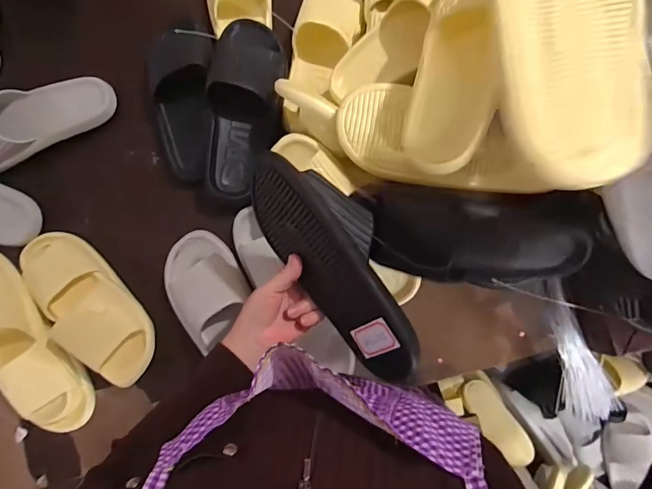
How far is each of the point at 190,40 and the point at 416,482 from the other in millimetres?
658

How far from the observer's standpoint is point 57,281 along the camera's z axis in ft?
1.96

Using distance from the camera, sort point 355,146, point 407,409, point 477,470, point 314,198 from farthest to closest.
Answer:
1. point 355,146
2. point 314,198
3. point 407,409
4. point 477,470

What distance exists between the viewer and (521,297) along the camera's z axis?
0.63m

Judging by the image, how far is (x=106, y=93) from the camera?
65.0 centimetres

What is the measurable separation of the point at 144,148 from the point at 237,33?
0.23m

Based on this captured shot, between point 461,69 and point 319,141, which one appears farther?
point 319,141

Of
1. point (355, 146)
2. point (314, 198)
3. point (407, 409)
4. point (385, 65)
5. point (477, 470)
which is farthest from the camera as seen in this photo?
point (385, 65)

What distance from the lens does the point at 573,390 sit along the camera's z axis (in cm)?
64.1

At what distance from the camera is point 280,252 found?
485mm

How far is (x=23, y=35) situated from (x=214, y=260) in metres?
0.53

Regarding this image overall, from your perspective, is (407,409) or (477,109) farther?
(477,109)

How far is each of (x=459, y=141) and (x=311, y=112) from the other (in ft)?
0.63

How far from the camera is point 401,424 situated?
0.979 feet

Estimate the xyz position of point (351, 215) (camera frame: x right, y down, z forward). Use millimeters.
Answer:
(25, -30, 438)

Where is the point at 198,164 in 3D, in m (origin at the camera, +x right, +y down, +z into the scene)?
(-0.197, -0.123, 0.636)

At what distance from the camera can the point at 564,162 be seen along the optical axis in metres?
0.33

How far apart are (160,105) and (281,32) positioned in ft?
0.73

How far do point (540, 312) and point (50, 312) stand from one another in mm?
703

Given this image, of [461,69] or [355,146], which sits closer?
[461,69]

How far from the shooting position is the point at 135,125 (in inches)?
26.17

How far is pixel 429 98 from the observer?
18.54 inches

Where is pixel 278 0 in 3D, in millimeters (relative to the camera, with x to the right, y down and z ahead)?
(-78, -397, 685)
